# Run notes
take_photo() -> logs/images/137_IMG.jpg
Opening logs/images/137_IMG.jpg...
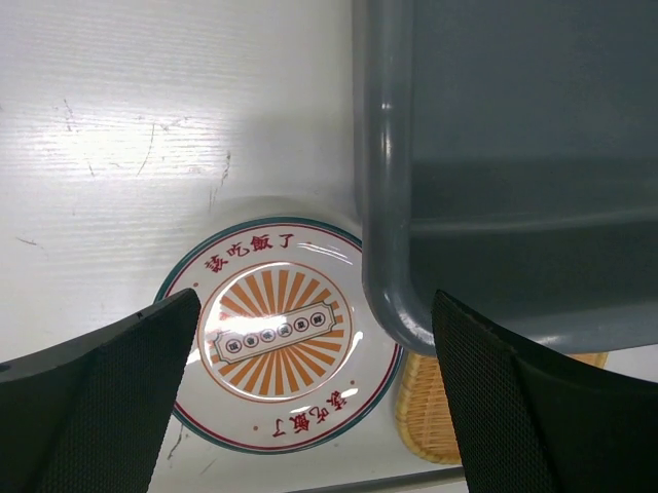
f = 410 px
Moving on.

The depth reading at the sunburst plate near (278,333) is 0.325 m.
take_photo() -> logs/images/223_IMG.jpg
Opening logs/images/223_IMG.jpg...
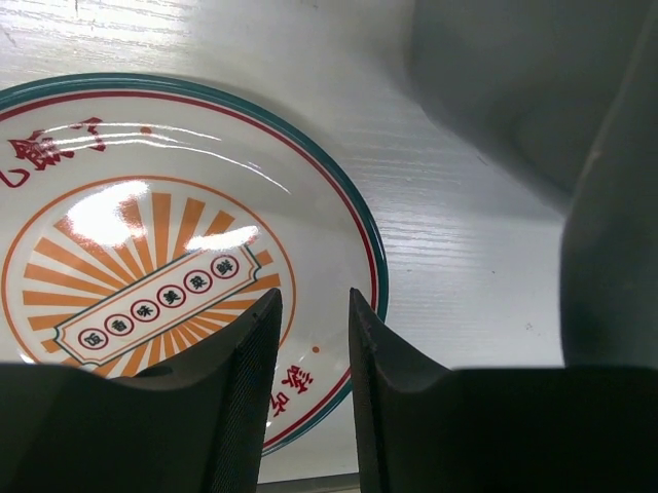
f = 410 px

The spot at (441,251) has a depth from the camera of 0.210 m.
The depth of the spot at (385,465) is 0.065 m.
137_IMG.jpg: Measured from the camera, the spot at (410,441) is 0.355 m away.
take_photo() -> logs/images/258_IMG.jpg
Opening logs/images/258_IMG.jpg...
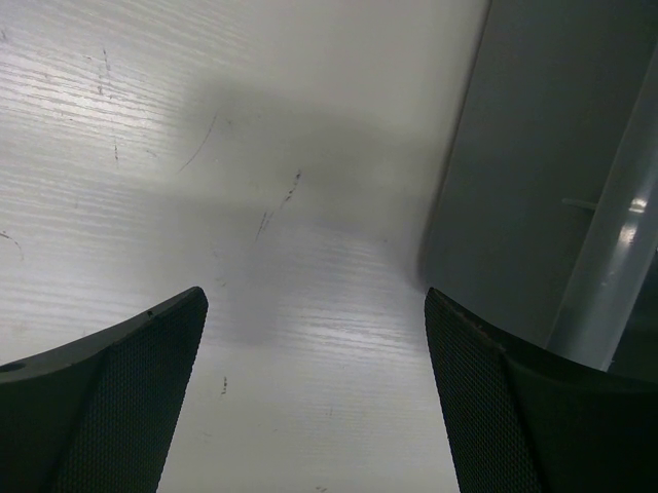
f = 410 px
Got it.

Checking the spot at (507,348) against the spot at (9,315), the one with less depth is the spot at (507,348).
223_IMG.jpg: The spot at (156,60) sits 0.145 m from the camera.
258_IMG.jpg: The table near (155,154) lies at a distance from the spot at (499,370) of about 0.187 m.
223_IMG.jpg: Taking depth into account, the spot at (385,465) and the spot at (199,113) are 0.132 m apart.
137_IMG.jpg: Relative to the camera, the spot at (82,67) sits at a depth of 0.258 m.
